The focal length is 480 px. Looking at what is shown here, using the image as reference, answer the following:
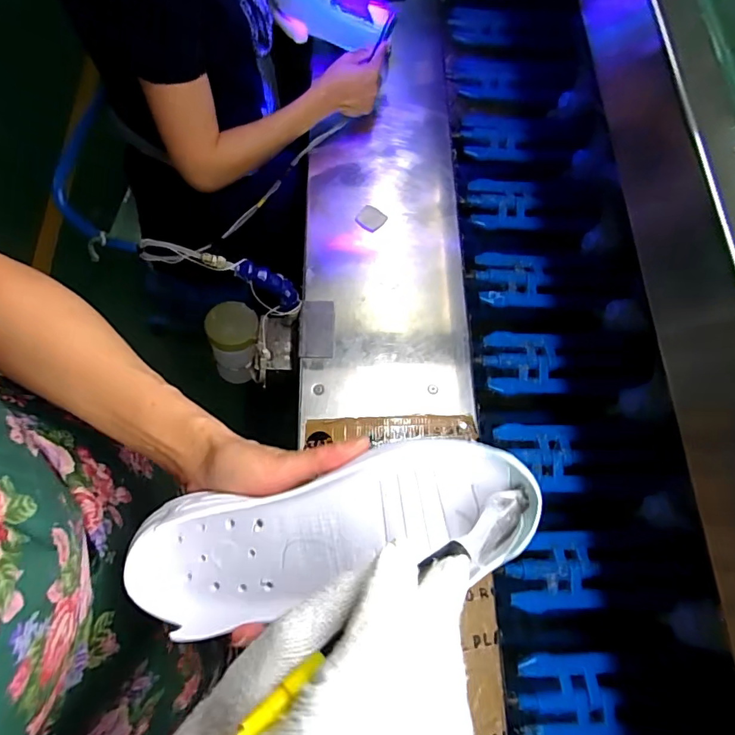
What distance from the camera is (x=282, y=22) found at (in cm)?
78.0

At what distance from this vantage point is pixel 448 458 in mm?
273

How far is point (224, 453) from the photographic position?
0.995 ft

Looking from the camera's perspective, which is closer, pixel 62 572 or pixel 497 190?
pixel 62 572

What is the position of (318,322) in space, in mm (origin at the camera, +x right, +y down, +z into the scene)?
(-69, -63, 671)

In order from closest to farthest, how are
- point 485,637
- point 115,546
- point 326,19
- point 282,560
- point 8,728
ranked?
point 8,728 < point 282,560 < point 115,546 < point 485,637 < point 326,19

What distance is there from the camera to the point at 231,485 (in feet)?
0.987

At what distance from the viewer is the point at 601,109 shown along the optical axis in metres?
0.807

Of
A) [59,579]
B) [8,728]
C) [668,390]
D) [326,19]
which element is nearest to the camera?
[8,728]

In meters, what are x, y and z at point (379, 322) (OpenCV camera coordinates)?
(0.018, -0.064, 0.680)

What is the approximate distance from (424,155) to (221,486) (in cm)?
66.4

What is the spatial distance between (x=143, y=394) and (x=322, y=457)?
137mm

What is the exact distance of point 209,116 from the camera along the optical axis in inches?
25.55

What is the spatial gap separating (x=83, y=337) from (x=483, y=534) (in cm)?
29.1

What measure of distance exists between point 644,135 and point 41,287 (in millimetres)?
839

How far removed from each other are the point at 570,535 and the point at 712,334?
1.119ft

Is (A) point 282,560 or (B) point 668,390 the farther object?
(B) point 668,390

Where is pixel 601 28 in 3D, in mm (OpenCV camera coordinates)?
(396, -573, 798)

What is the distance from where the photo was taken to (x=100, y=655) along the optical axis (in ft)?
1.038

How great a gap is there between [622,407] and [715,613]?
10.58 inches

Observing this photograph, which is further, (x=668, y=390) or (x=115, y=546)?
(x=668, y=390)

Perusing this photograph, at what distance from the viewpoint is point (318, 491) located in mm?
287

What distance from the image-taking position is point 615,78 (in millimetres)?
795
